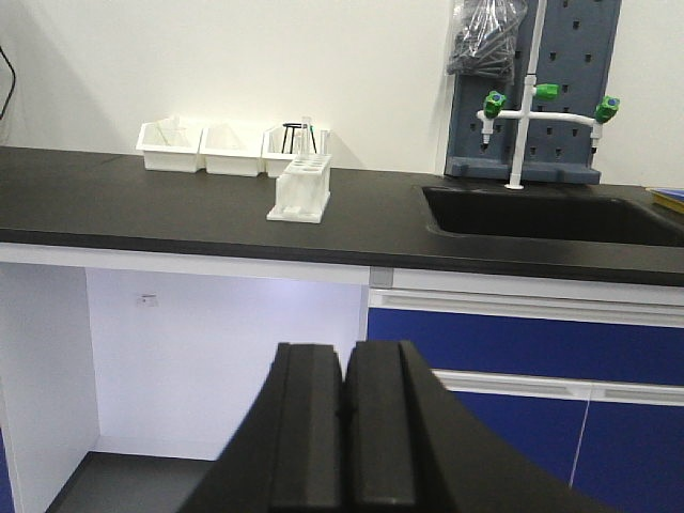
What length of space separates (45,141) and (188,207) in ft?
2.735

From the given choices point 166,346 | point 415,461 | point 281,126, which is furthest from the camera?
point 281,126

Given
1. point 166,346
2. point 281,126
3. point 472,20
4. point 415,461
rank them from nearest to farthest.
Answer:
point 415,461, point 166,346, point 472,20, point 281,126

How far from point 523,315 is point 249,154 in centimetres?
77.4

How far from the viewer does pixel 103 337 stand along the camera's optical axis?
50.80 inches

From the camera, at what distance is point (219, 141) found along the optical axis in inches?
57.46

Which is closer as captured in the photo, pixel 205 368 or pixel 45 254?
pixel 45 254

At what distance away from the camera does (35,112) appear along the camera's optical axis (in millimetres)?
1560

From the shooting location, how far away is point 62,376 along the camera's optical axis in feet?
3.928

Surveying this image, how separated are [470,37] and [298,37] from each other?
458 millimetres

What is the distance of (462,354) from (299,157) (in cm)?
49.8

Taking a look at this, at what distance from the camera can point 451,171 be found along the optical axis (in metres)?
1.447

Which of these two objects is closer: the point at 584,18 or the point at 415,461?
the point at 415,461

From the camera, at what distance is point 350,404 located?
0.093m

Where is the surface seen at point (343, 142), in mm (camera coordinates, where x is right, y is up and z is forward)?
(4, 284, 1540)

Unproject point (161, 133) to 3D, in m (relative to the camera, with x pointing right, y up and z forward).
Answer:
(-0.481, 0.287, 1.424)

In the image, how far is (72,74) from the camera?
1522 millimetres

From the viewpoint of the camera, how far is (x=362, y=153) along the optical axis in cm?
154.7

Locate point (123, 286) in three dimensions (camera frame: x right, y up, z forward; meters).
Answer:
(-0.512, -0.109, 1.249)

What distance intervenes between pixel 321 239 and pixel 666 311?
572 millimetres

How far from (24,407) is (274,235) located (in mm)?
644

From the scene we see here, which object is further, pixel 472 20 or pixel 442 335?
pixel 472 20

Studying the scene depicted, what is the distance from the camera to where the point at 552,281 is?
2.792 feet
